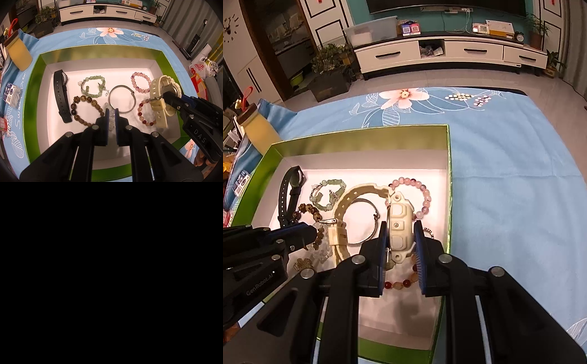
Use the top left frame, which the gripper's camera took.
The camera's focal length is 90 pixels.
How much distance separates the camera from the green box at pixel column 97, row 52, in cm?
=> 15.4 cm
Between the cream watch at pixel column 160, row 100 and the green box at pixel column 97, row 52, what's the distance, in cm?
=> 13.6 cm
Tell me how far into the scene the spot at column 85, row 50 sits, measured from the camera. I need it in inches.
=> 5.6 in
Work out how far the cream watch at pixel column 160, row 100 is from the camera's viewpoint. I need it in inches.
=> 3.7 in
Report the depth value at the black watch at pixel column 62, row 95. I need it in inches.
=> 5.4 in
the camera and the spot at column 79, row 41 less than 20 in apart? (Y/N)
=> Y
